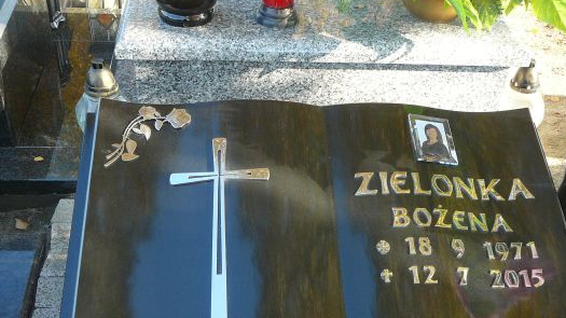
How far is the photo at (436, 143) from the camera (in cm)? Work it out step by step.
Edge pixels: (432, 117), (432, 162)
True span ≈ 9.9 cm
Apparent span = 162 − 117 = 45 px
Focal length ≈ 700 px
Distance = focal length × true span / apparent span = 700 × 9.9 / 45 = 154.0 cm
